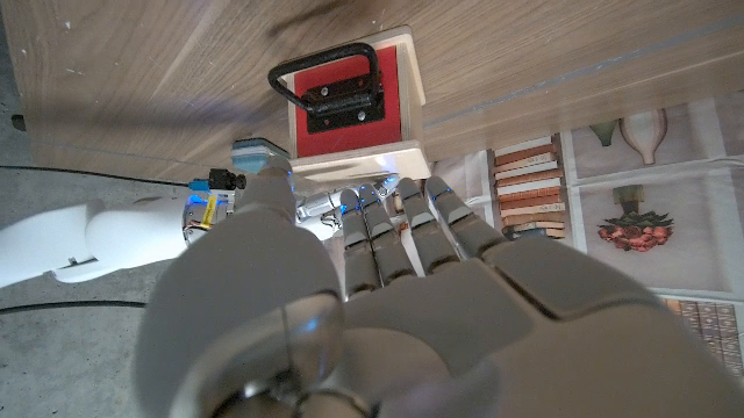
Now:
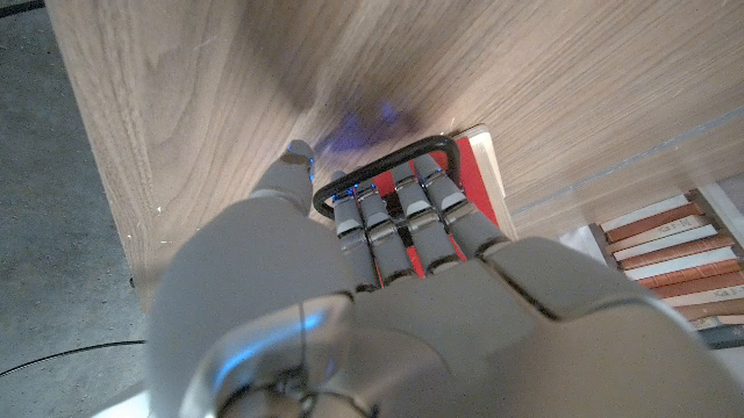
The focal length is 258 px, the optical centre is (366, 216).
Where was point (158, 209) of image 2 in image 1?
[67, 24]
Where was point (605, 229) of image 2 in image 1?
[496, 154]
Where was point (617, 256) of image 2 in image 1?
[497, 175]
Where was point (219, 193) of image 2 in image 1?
[145, 24]
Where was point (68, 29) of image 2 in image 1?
out of view
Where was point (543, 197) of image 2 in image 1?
[454, 113]
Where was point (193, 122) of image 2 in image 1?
out of view
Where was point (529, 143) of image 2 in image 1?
[444, 54]
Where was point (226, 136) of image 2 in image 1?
out of view
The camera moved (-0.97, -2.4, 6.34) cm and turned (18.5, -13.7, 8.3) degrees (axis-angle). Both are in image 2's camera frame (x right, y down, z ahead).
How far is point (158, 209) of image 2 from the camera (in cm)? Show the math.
Match in image 1: (67, 24)
Lens distortion: small, but non-square pixels can throw off triangulation
Depth ~ 23.9 cm
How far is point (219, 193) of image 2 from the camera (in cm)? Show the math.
Match in image 1: (145, 24)
Lens distortion: small, but non-square pixels can throw off triangulation
Depth ~ 23.1 cm
